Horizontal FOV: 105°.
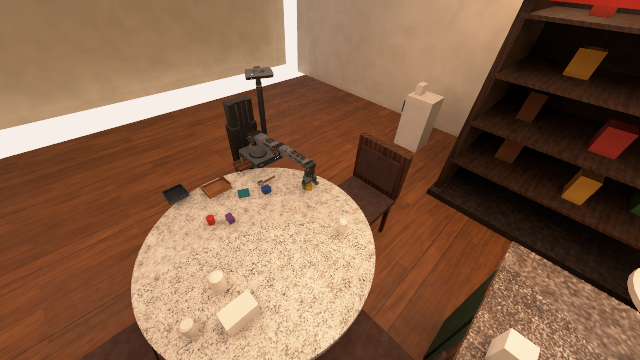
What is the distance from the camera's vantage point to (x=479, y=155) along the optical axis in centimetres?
282.6

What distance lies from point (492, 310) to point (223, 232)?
1.48m

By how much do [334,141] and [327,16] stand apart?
9.435 feet

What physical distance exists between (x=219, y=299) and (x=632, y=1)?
2.92 metres

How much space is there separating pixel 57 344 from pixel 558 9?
4.80 meters

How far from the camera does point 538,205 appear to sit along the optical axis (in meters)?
2.90

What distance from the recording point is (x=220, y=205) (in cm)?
175.7

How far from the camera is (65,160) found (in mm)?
3229

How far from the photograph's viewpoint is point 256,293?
130.7 cm

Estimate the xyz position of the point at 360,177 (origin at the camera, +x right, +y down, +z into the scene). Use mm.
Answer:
(406, -25, 2465)

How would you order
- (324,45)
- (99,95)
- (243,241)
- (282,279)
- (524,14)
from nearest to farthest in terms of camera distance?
(282,279)
(243,241)
(524,14)
(99,95)
(324,45)

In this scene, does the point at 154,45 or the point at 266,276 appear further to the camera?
the point at 154,45

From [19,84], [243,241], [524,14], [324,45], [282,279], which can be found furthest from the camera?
[324,45]

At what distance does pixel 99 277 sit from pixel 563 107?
16.071ft

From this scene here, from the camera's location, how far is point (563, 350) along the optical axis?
3.137 feet

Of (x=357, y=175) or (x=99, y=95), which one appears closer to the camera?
(x=357, y=175)

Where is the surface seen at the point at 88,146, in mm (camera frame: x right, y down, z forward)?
(-3274, -474, 3480)

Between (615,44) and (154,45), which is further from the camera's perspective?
(154,45)

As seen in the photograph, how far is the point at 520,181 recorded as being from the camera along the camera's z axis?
8.216ft

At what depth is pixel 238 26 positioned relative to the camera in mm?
5332

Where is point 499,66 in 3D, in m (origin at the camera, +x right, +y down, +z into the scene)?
(1.529, -0.967, 2.097)

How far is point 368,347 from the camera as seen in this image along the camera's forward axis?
4.572ft

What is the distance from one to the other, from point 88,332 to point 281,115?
11.925 feet
